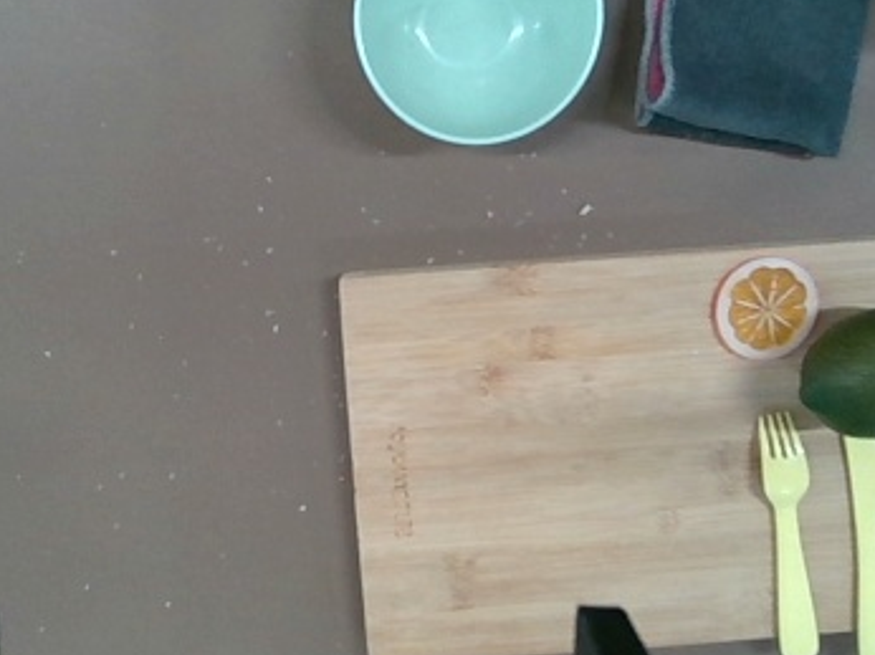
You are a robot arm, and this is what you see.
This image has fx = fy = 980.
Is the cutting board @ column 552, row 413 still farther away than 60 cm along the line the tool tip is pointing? nope
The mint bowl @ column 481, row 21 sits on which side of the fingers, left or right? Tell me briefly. Hmm, right.
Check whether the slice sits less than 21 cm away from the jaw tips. nope
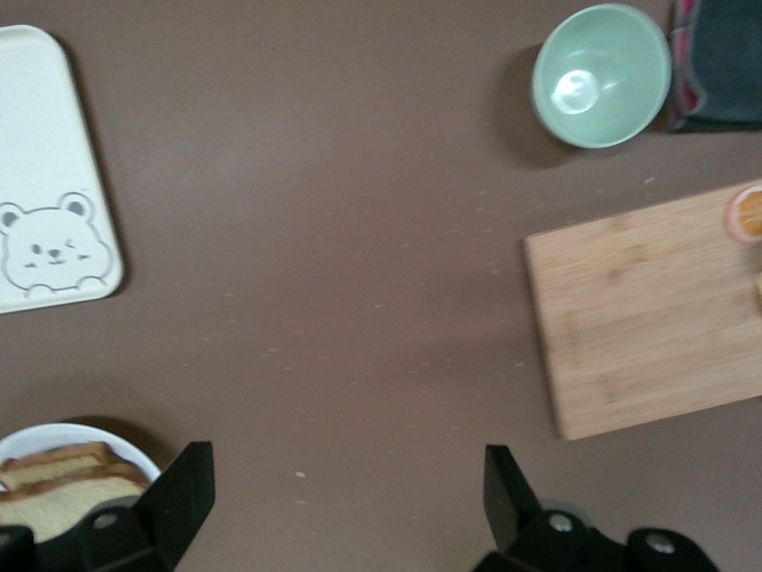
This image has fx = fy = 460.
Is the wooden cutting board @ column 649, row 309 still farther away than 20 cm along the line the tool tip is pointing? yep
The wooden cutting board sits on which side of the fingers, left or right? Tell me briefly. Hmm, right.
